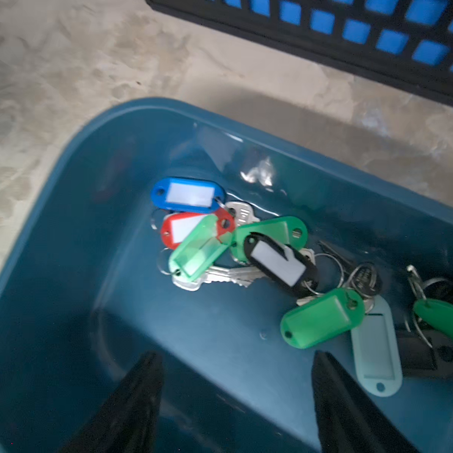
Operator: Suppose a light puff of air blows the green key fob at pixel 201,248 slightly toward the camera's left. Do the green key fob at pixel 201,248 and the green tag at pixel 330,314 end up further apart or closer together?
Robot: Further apart.
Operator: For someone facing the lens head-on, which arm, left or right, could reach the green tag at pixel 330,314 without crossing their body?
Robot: Left.
